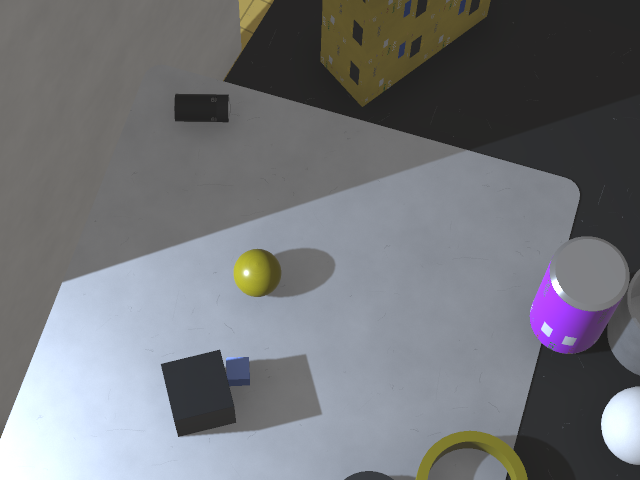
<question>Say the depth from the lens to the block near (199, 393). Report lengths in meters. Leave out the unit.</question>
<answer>1.29</answer>
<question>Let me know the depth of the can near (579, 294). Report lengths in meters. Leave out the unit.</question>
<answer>1.26</answer>
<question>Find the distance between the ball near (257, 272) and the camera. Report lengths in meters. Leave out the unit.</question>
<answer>1.34</answer>
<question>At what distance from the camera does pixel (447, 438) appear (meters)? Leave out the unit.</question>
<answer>1.31</answer>
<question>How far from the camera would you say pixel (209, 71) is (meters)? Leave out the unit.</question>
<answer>2.21</answer>
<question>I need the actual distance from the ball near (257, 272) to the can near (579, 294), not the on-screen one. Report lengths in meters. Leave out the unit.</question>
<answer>0.28</answer>
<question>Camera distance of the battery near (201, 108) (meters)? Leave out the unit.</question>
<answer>1.42</answer>
